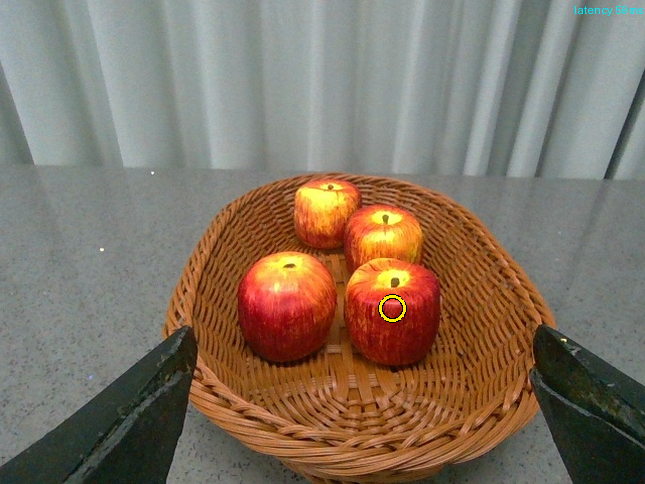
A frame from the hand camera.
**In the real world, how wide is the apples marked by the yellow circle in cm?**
approx. 6.2 cm

